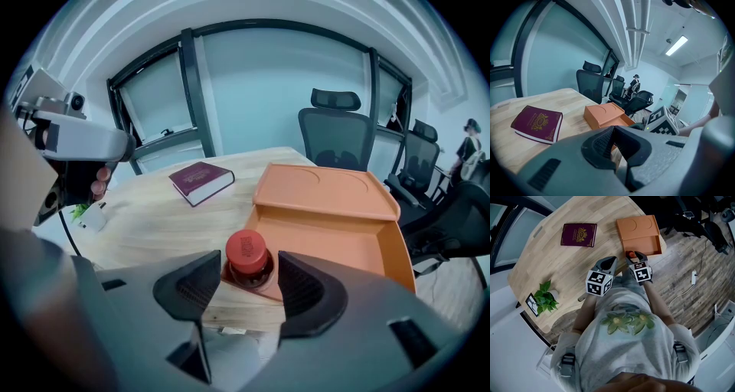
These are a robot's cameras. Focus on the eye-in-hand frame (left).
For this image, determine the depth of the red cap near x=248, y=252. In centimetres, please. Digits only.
7.5

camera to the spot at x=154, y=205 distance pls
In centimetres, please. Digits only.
33.7

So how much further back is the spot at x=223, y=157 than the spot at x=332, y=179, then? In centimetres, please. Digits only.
45.2

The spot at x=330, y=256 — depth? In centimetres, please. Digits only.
14.6

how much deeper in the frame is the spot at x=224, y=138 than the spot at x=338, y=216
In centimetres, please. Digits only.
82.0

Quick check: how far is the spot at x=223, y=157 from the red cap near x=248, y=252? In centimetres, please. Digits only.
64.8

